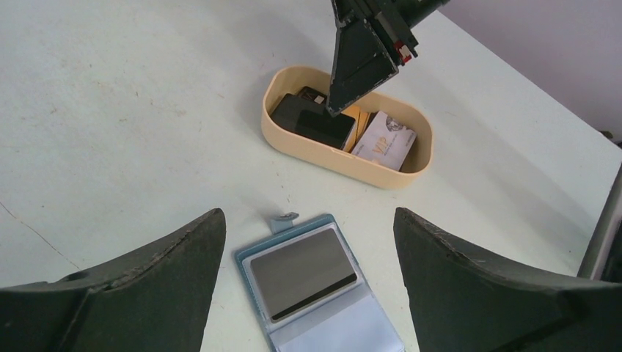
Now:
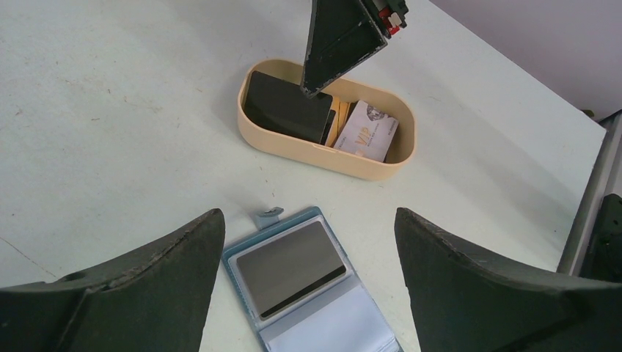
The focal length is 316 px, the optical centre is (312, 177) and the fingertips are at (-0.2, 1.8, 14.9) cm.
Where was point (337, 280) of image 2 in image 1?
[348, 288]
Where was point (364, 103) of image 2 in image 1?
[384, 114]
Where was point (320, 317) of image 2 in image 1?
[330, 323]
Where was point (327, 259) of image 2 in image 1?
[339, 266]
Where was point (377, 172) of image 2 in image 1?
[392, 181]
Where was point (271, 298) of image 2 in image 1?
[282, 301]
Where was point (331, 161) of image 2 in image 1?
[348, 167]
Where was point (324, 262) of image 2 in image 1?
[336, 269]
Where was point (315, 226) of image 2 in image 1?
[327, 233]
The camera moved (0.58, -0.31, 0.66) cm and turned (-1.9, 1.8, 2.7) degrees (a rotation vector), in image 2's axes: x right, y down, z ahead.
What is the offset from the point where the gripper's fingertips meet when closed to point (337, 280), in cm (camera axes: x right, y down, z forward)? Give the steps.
In image 1: (348, 288)
Lens distortion: small
Without the rotation = (348, 288) rotated by (1.9, -1.8, -2.7) degrees = (343, 274)
Parallax in x = 343 - 337 = 6 px, too small to triangulate
Estimated depth ≈ 28.2 cm
Right of the camera = (x - centre x) · depth / focal length = (337 - 312) · 28.2 / 316 = 2.2 cm
Down from the camera = (y - centre y) · depth / focal length = (280 - 177) · 28.2 / 316 = 9.2 cm
From the fingertips = (right, down, depth) - fingertips = (2.2, 9.2, 28.2) - (-0.2, 1.8, 14.9) = (2.4, 7.4, 13.3) cm
Between the fingers? no
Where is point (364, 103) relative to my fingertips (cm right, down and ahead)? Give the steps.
In image 1: (384, 114)
Lens distortion: small
Without the rotation = (384, 114) rotated by (1.9, -1.8, -2.7) degrees = (371, 100)
Parallax in x = 371 - 364 = 7 px, too small to triangulate
Estimated depth ≈ 37.2 cm
Right of the camera = (x - centre x) · depth / focal length = (364 - 312) · 37.2 / 316 = 6.1 cm
Down from the camera = (y - centre y) · depth / focal length = (103 - 177) · 37.2 / 316 = -8.7 cm
From the fingertips = (right, down, depth) - fingertips = (6.1, -8.7, 37.2) - (-0.2, 1.8, 14.9) = (6.3, -10.5, 22.3) cm
Between the fingers? no
